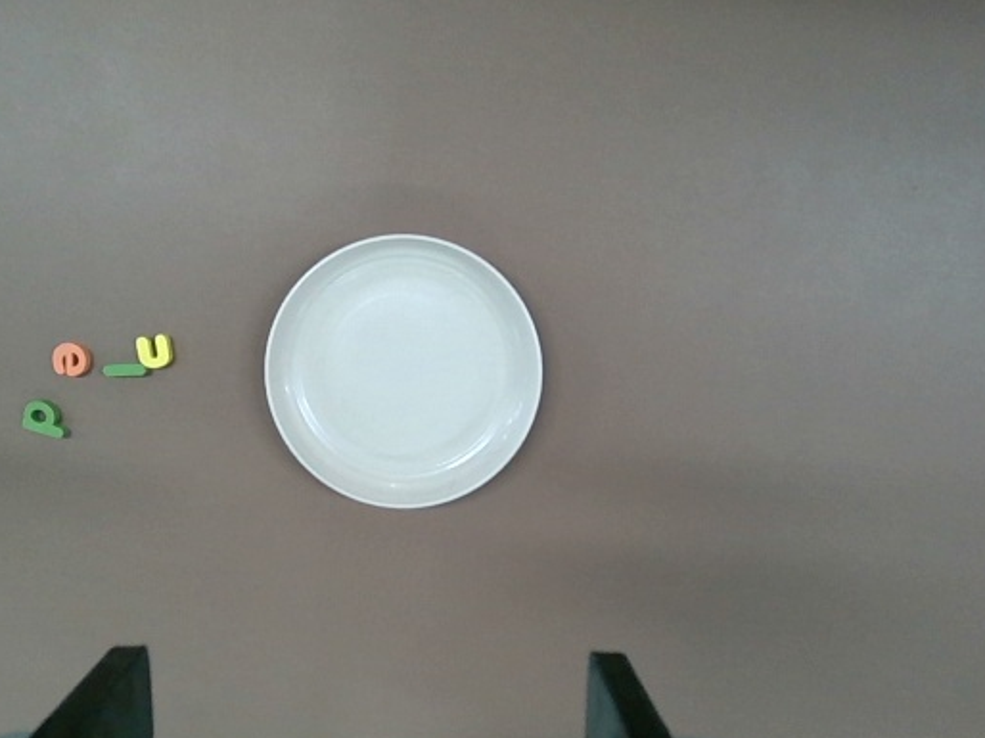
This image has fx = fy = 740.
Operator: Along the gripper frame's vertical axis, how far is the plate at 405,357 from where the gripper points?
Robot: up: 4.4 centimeters
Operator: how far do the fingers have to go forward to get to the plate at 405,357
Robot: 39.6 centimeters
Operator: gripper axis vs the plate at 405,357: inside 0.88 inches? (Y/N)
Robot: N
